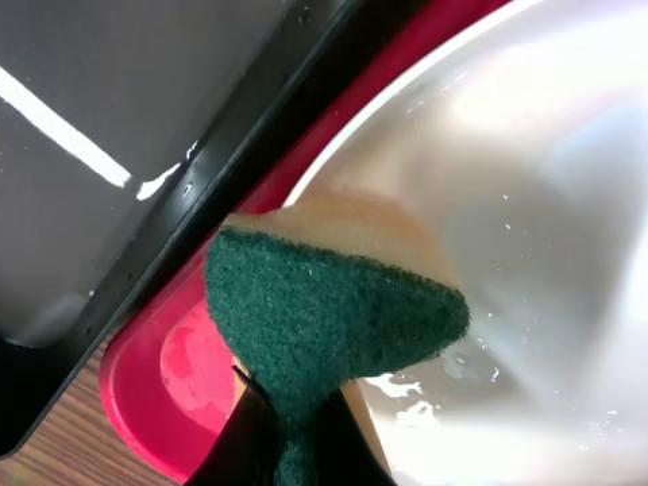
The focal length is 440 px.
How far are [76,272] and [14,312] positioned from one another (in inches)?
1.23

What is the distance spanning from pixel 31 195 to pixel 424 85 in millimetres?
103

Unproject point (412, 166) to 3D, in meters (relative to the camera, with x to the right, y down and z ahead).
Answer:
(0.019, -0.016, 0.095)

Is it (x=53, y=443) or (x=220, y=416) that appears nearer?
(x=220, y=416)

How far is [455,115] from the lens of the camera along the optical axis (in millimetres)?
91

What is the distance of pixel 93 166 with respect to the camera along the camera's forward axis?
0.352ft

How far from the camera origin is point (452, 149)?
95 millimetres

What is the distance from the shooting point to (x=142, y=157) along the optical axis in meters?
0.106

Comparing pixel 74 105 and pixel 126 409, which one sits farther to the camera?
pixel 126 409

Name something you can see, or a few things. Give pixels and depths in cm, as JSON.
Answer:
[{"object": "sponge", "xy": [327, 317], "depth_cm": 7.6}, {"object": "plate", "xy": [564, 203], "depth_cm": 10.3}]

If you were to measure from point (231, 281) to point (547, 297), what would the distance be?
83 millimetres

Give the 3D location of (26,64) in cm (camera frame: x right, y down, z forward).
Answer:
(-6.8, -4.1, 9.5)

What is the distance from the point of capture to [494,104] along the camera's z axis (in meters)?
0.090

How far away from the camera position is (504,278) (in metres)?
0.112

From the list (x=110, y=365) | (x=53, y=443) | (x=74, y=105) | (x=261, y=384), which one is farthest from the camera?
(x=53, y=443)

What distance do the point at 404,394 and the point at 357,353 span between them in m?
0.058

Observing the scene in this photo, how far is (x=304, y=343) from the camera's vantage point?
7.6 cm

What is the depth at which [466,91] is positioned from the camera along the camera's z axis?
8.8 centimetres
